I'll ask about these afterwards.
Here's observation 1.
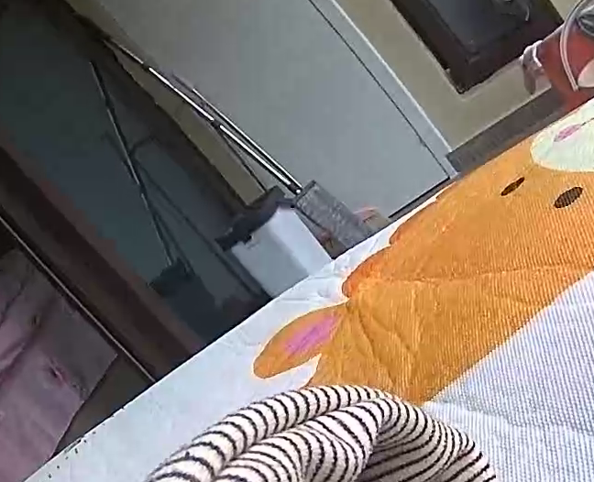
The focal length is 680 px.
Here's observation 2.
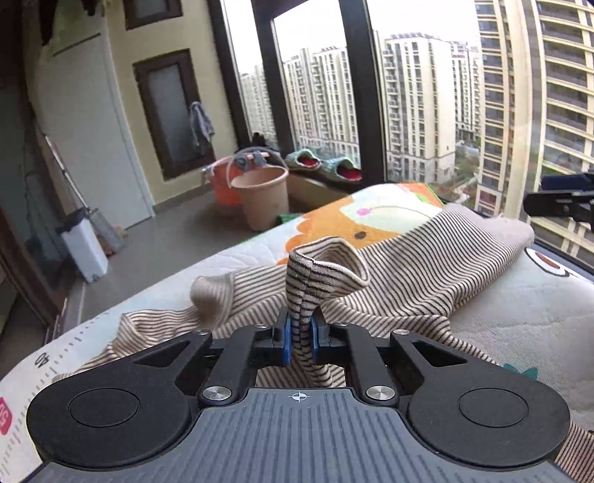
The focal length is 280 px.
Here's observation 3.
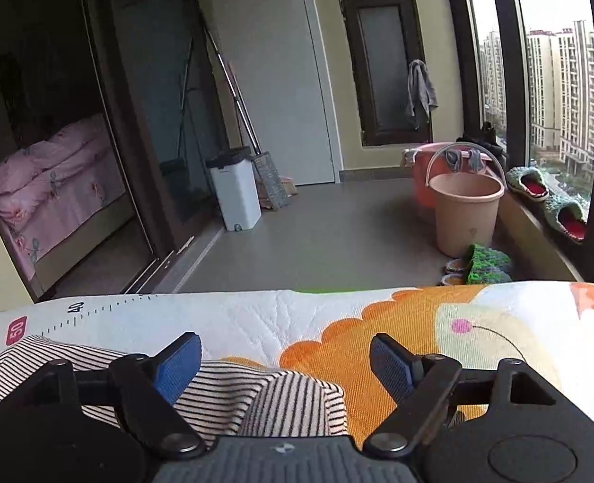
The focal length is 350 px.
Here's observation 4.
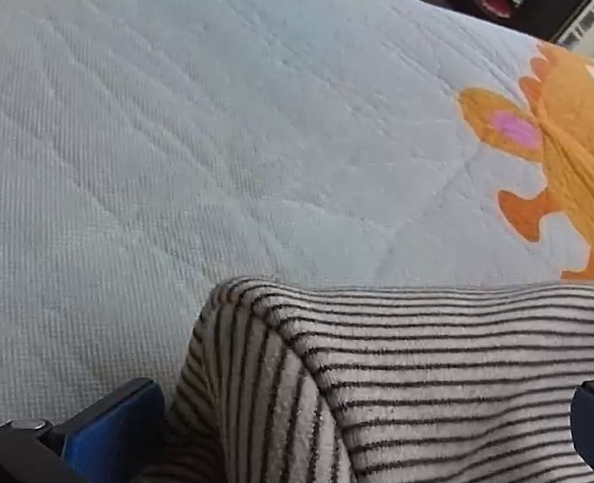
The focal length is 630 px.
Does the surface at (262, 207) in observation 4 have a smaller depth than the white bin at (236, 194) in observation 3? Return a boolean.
True
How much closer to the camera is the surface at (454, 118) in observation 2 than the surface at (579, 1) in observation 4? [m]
0.33 m
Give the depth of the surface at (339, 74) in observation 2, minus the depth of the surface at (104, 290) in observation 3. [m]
-0.40 m
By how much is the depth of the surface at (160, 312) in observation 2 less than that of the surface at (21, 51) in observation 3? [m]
1.17 m
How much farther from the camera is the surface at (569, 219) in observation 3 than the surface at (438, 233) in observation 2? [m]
0.62 m
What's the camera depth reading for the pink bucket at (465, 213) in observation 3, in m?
1.13 m
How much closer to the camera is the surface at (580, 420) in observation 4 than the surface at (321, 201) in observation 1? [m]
1.96 m
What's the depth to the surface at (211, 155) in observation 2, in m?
1.99 m
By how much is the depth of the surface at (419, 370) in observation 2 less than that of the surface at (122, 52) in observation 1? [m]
2.19 m
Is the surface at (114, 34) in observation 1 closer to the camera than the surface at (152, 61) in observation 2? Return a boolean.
False
